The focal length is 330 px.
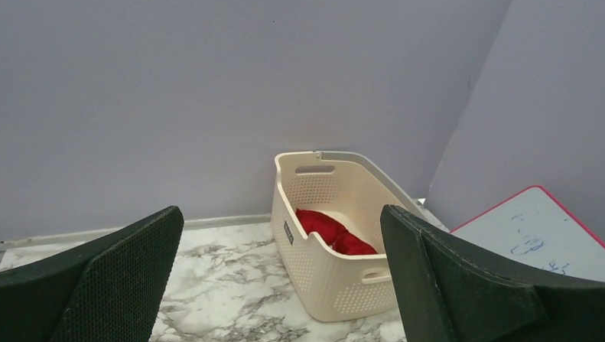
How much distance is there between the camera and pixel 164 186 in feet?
2.51

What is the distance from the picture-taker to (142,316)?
107 mm

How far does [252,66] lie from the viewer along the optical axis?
0.70 m

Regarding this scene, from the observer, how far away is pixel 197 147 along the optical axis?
746 millimetres

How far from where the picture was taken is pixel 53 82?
1.897 feet

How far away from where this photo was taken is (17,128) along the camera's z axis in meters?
0.59

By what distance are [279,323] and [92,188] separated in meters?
0.49

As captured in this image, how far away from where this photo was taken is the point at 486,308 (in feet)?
0.23

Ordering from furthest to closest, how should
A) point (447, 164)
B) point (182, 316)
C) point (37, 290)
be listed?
point (447, 164)
point (182, 316)
point (37, 290)

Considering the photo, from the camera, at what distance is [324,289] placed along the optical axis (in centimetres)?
59.8

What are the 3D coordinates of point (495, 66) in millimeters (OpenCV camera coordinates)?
(521, -283, 896)

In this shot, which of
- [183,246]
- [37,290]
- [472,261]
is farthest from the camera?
[183,246]

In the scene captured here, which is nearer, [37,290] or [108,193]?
[37,290]

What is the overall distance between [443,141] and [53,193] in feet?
3.40

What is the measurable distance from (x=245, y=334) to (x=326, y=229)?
0.34 m

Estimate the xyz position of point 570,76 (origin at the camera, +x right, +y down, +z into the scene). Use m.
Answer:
(0.594, -0.208, 0.734)

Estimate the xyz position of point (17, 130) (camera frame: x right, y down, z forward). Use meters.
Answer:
(-0.525, -0.075, 0.596)

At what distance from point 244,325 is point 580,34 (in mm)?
917

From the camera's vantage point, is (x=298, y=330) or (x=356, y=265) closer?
(x=356, y=265)

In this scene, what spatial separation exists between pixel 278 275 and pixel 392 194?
0.32 meters

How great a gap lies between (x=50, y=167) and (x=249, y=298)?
47.8 centimetres

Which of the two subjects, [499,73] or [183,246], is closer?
[183,246]

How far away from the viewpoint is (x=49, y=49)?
21.68 inches
